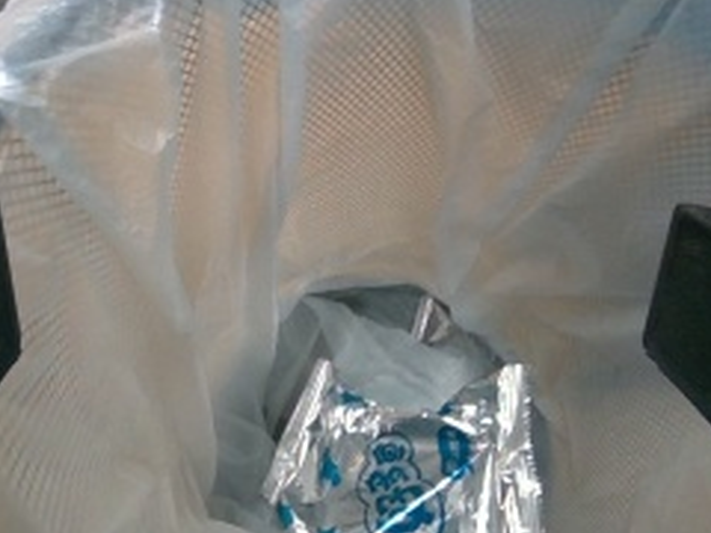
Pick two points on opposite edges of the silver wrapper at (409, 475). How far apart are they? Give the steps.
Physical size ≈ 13.6 cm
Opposite edges: (271, 475), (534, 475)
Size in pixels = 534 − 271 = 263 px
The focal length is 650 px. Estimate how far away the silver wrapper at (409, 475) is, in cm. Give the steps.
Distance = focal length × physical size ÷ size in pixels = 650 × 13.6 ÷ 263 = 33.6 cm
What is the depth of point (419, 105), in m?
0.240
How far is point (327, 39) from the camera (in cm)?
19.8
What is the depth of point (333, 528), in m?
0.328
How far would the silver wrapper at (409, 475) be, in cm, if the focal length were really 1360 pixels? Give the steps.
Distance = focal length × physical size ÷ size in pixels = 1360 × 13.6 ÷ 263 = 70.3 cm
